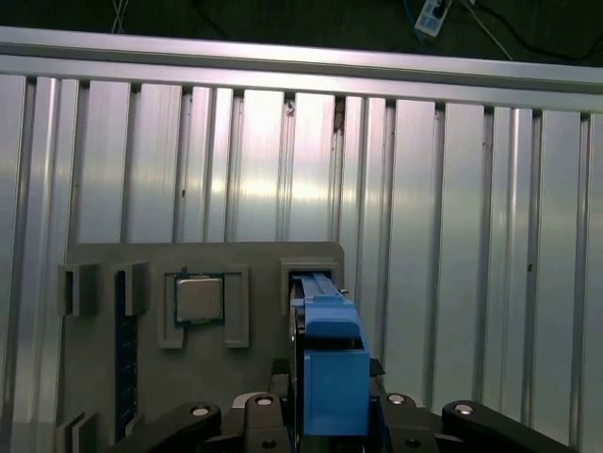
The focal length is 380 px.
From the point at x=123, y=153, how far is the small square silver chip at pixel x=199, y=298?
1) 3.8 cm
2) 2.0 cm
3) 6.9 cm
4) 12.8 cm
4) 12.8 cm

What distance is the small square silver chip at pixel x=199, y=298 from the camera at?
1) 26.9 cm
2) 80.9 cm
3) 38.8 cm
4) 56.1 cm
1) 26.9 cm

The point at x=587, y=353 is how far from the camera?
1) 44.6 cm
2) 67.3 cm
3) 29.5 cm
3) 29.5 cm

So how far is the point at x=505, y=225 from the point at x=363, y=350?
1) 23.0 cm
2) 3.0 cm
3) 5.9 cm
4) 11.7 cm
1) 23.0 cm

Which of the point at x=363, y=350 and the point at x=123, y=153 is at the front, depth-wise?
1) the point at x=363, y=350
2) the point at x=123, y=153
1) the point at x=363, y=350

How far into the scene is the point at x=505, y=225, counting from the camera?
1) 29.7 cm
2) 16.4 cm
1) 29.7 cm

